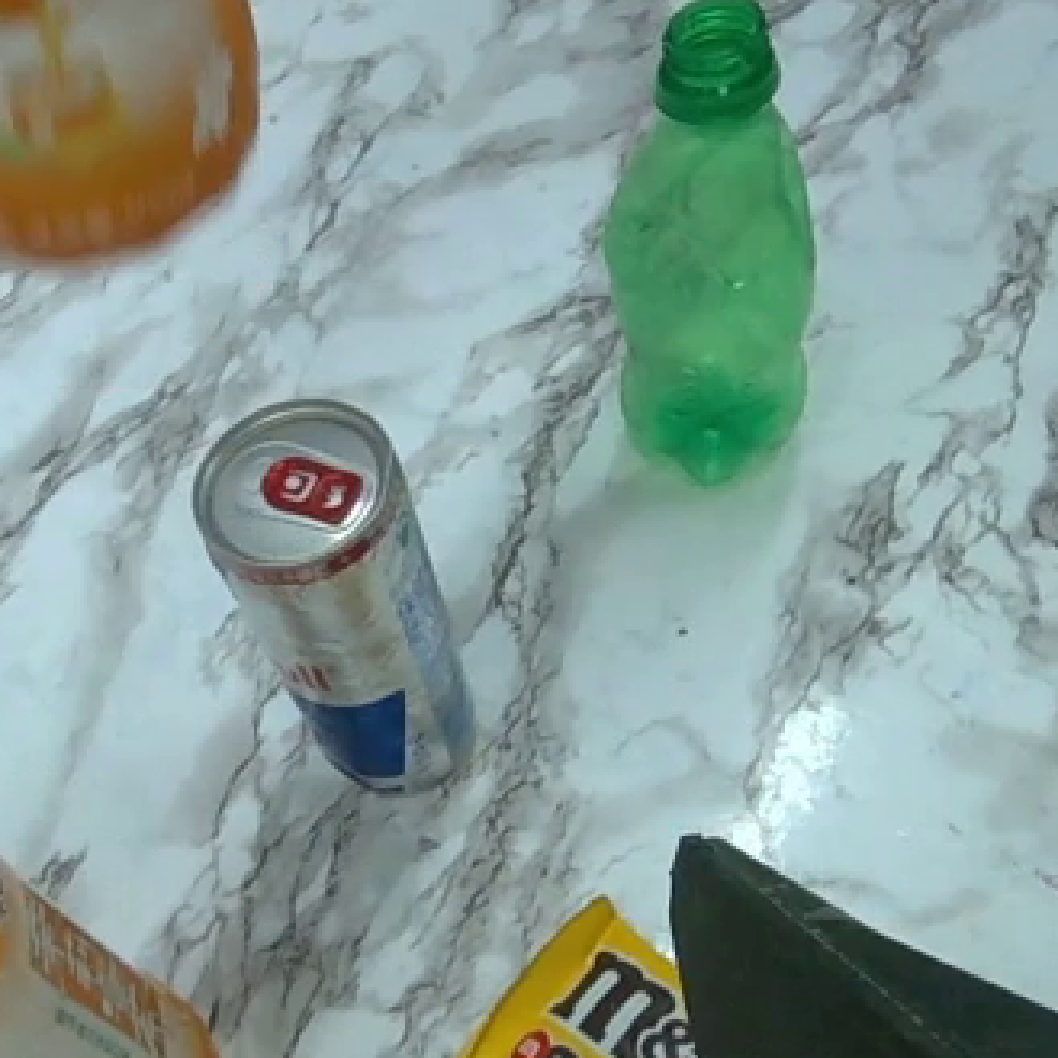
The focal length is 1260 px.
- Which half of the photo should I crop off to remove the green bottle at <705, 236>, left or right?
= right
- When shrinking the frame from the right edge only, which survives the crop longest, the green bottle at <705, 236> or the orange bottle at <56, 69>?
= the orange bottle
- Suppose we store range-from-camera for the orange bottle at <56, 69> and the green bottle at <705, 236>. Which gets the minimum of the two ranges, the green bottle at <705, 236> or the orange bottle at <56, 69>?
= the orange bottle
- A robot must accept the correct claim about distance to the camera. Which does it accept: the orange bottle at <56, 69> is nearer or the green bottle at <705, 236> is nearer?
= the orange bottle is nearer
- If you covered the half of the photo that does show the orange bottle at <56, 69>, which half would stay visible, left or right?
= right
